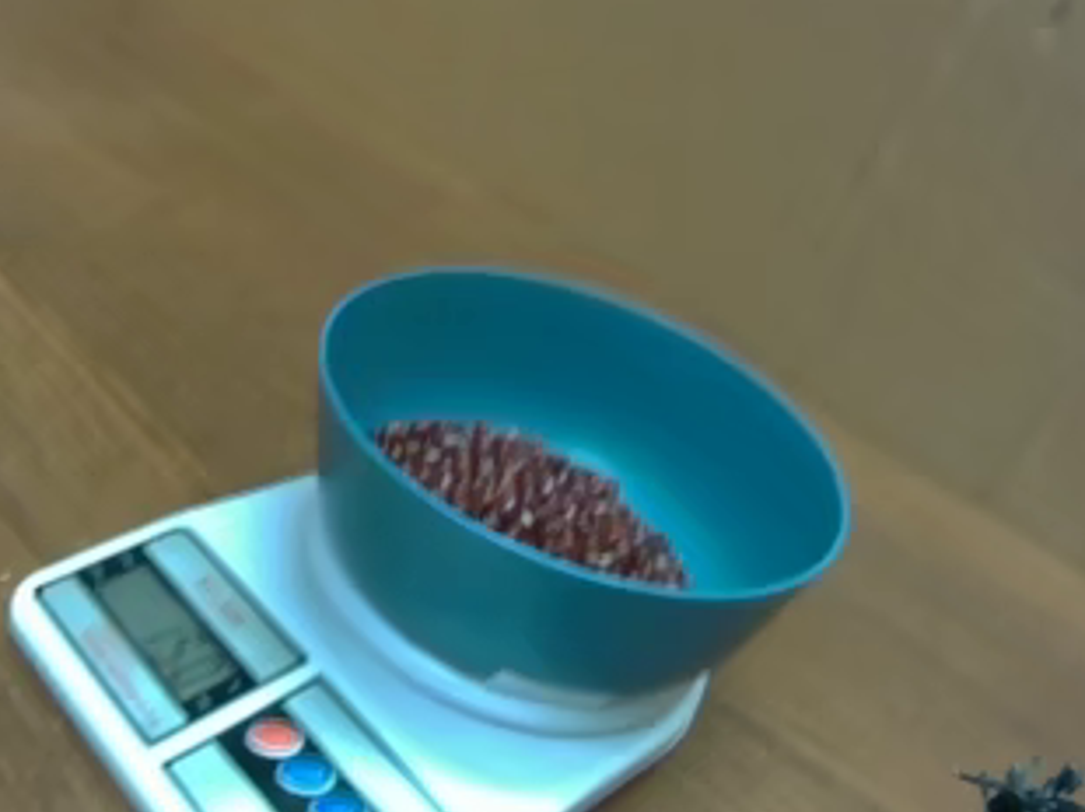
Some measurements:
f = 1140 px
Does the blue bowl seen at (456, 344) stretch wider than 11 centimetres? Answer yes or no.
Yes
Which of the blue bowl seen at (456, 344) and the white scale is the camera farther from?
The blue bowl is farther.
